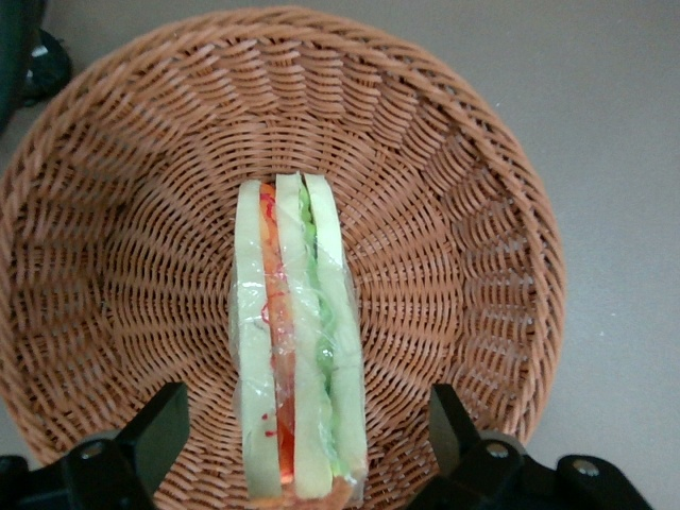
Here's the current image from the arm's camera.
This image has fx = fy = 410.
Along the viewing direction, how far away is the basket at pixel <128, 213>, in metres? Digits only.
0.244
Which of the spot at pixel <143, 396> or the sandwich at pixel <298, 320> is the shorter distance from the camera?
sandwich at pixel <298, 320>
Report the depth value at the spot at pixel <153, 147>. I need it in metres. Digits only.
0.233
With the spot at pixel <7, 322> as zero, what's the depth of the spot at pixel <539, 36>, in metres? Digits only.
0.035
